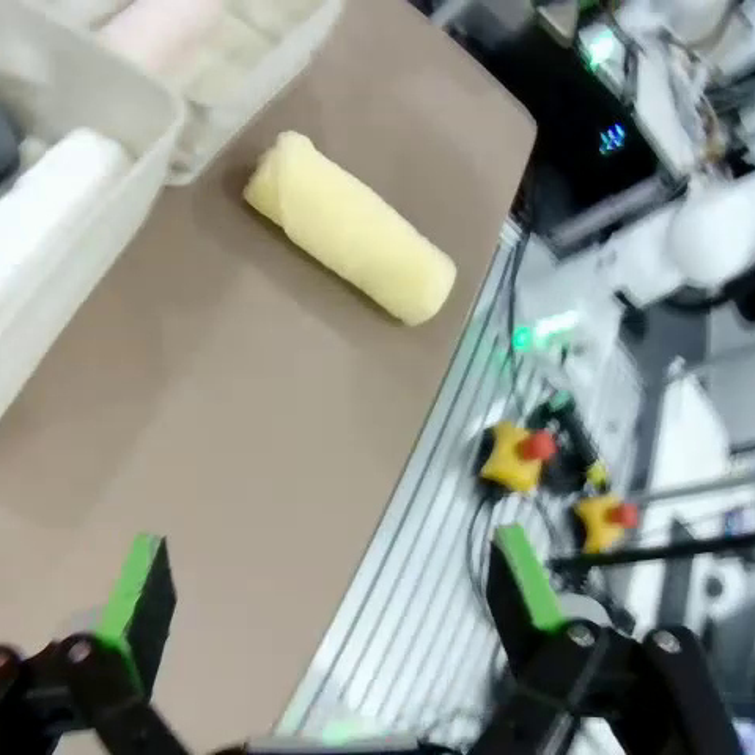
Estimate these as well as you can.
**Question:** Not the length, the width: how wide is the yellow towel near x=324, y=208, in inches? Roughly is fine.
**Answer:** 3 in

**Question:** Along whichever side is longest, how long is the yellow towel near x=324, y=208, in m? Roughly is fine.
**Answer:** 0.21 m

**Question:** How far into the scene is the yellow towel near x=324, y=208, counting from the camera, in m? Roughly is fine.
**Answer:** 0.48 m

